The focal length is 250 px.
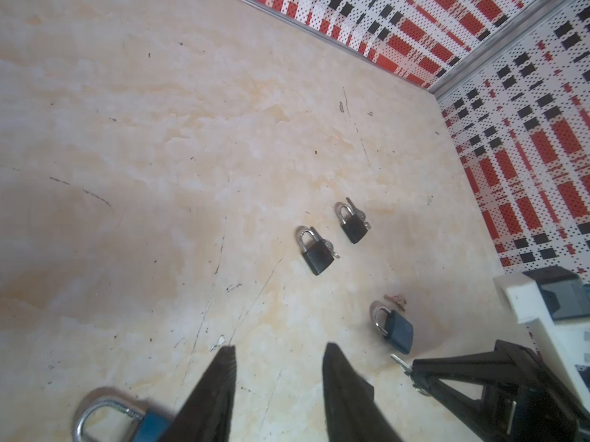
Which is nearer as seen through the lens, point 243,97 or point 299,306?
point 299,306

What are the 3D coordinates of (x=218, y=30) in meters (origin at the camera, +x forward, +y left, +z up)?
(0.343, 0.109, 0.252)

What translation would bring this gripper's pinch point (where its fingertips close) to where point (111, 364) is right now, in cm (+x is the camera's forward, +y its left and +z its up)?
(8.1, 12.7, -4.8)

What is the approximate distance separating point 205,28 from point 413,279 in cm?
44.7

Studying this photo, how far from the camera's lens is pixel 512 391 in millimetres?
211

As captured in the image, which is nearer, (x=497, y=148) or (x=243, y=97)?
(x=243, y=97)

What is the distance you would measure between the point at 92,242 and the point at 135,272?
39mm

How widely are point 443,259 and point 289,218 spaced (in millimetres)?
309

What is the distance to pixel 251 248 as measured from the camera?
0.865ft

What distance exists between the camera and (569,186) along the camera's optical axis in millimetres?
536

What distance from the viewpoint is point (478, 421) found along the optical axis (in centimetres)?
22.6

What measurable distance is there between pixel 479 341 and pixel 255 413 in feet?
1.284

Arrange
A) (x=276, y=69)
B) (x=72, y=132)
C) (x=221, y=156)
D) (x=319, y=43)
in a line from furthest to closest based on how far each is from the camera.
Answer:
(x=319, y=43) > (x=276, y=69) > (x=221, y=156) > (x=72, y=132)

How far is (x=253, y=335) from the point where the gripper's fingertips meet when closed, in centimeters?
15.4

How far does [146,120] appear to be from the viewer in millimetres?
246

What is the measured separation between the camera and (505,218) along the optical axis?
2.025 feet

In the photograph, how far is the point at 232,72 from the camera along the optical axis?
33.1cm

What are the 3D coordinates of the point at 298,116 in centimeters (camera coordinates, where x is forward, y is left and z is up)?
(37.3, -0.4, 14.7)

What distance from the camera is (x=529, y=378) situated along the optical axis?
21.4 cm

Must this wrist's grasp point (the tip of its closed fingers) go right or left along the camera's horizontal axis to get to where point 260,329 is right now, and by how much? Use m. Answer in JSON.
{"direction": "left", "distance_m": 0.027}

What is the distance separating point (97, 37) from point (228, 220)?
22.6 centimetres

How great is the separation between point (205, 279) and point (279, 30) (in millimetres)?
406

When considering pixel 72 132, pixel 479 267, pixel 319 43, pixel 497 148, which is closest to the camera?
pixel 72 132

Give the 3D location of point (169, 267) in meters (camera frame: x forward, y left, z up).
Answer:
(0.216, 0.112, -0.039)

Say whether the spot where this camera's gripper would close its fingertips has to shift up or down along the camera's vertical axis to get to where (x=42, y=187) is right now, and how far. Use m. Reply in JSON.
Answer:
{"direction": "up", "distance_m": 0.075}

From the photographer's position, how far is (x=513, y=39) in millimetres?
598

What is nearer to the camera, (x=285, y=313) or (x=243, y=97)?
(x=285, y=313)
